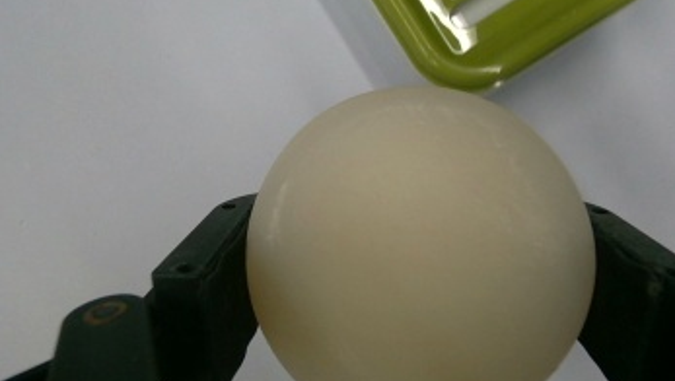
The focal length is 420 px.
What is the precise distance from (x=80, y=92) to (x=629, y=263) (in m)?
0.198

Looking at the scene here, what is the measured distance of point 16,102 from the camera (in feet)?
0.600

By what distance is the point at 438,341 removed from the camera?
2.74 inches

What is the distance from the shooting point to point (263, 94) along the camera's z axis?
0.172 metres

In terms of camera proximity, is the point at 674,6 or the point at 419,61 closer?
the point at 419,61

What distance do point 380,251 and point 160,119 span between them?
0.138 m

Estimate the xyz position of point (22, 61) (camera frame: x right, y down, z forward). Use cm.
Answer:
(-13.0, -5.4, 18.2)

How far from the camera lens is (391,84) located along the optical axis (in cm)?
16.6

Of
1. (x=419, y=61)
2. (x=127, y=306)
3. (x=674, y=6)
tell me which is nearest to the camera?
(x=127, y=306)

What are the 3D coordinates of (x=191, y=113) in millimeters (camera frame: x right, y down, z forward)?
(-59, -31, 175)

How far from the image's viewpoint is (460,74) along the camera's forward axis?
133 millimetres

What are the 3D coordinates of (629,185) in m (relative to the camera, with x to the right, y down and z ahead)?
(0.118, -0.002, 0.162)

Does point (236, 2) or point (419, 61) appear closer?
point (419, 61)

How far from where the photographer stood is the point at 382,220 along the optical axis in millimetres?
70

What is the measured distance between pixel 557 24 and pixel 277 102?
10.4cm

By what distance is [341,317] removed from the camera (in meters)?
0.072

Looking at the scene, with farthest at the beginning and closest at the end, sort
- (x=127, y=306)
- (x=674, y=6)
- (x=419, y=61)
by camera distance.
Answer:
(x=674, y=6) > (x=419, y=61) > (x=127, y=306)

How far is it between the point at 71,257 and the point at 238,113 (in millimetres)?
92

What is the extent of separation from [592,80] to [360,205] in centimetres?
14.3

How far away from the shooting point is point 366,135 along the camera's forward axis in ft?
0.236

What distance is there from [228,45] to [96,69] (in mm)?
56

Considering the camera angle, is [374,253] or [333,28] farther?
[333,28]

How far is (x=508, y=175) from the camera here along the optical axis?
69mm
